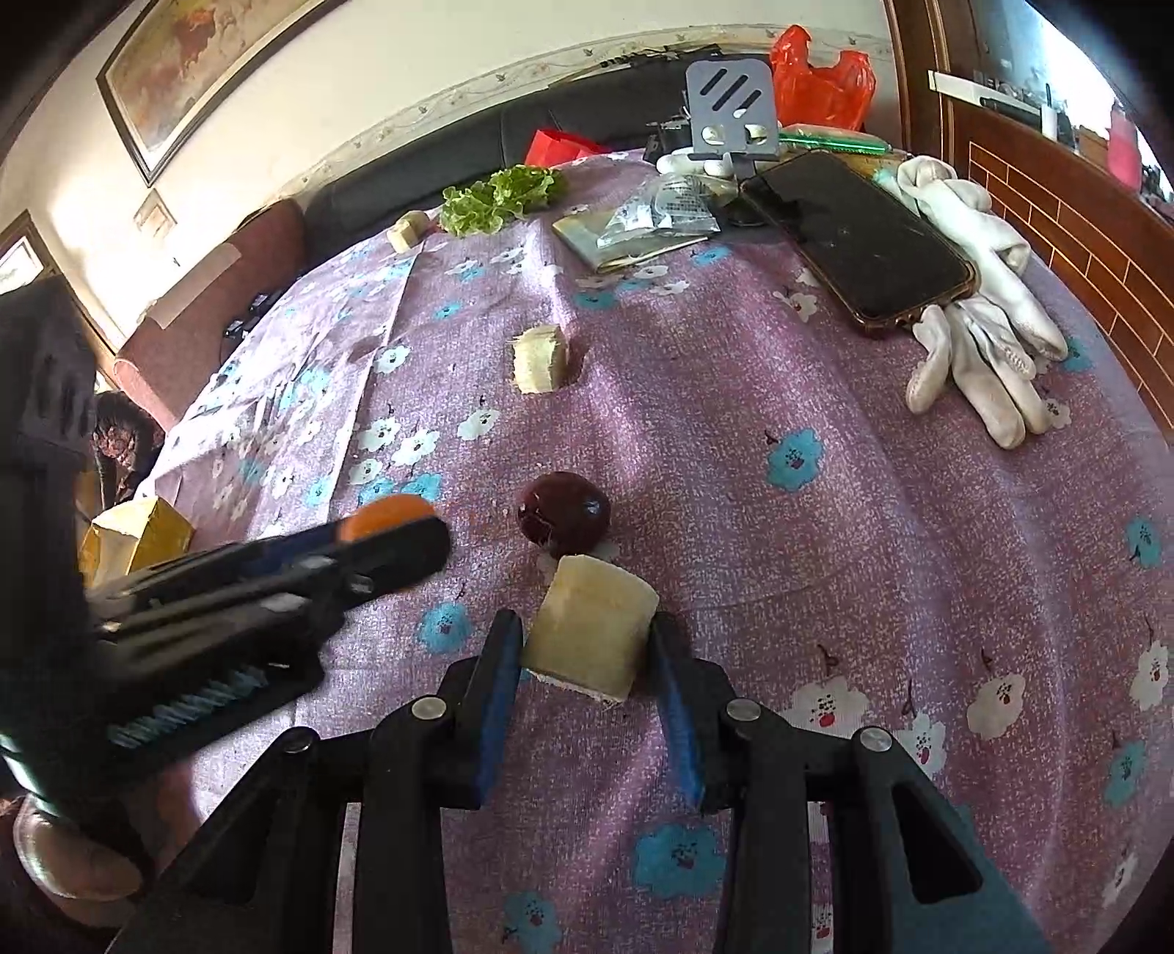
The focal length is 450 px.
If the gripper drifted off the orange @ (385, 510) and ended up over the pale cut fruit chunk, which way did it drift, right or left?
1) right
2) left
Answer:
1) right
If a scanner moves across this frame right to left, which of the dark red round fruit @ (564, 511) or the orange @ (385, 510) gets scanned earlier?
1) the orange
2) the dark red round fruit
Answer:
2) the dark red round fruit
